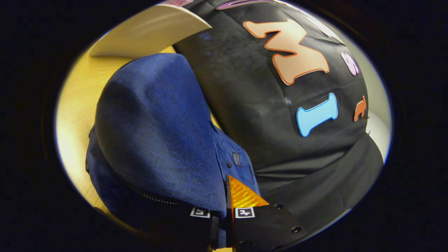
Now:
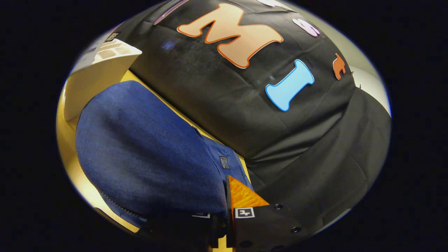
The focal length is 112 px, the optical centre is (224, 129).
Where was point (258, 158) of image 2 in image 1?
[261, 172]
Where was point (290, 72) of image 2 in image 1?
[322, 102]
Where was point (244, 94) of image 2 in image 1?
[277, 109]
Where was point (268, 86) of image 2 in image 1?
[300, 109]
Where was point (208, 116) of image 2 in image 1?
[235, 117]
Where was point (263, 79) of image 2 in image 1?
[298, 101]
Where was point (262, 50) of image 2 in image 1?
[309, 74]
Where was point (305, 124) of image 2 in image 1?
[314, 153]
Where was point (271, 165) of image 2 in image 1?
[267, 182]
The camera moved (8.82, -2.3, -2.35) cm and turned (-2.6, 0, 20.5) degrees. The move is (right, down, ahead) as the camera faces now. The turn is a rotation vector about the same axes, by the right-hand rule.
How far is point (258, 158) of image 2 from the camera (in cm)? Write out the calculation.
Same point in image 1: (261, 172)
Lens distortion: too large to triangulate
Estimated depth ≈ 62.6 cm
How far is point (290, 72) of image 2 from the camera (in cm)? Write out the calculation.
Same point in image 1: (322, 102)
Lens distortion: too large to triangulate
Estimated depth ≈ 39.2 cm
